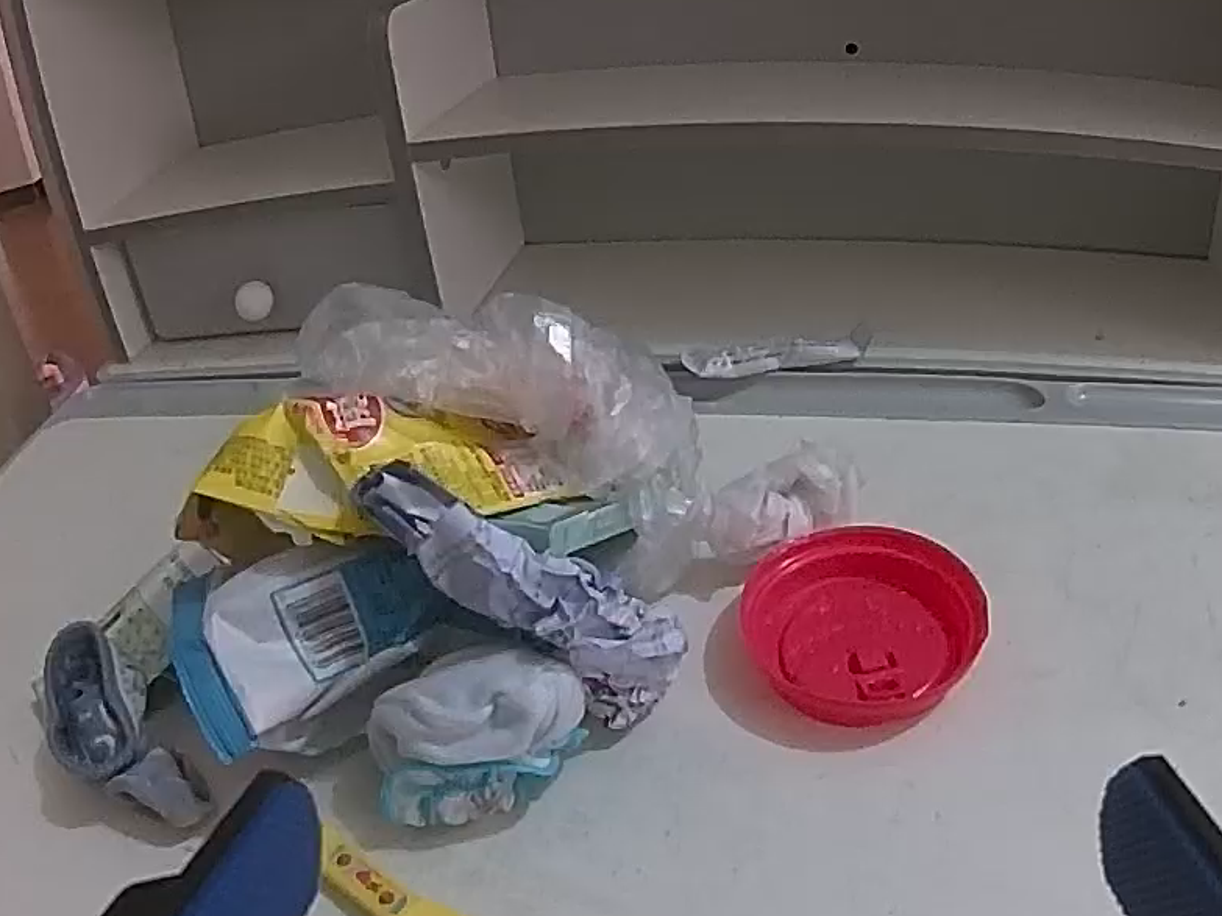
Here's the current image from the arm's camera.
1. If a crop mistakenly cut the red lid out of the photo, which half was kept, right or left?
left
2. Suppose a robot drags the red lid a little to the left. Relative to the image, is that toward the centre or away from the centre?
toward the centre
